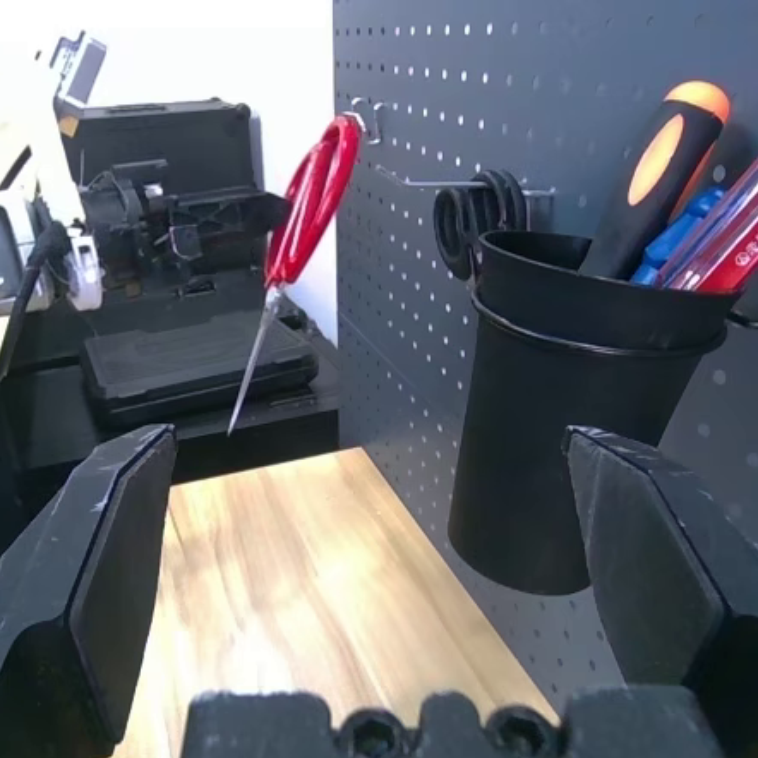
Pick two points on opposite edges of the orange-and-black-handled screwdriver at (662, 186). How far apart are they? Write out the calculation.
Actual size ≈ 2.0 cm
Endpoints: (632, 171), (684, 198)
Apparent size = sqrt((684 - 632)^2 + (198 - 171)^2) = 59 px
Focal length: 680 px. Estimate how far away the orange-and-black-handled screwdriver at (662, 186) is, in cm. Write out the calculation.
Distance = focal length * actual size / apparent size = 680 * 2.0 / 59 = 23.1 cm
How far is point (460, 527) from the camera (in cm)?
25.8
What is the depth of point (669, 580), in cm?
8.8
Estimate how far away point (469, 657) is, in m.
0.47
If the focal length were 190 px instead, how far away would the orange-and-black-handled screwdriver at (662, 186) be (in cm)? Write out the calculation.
Distance = focal length * actual size / apparent size = 190 * 2.0 / 59 = 6.4 cm
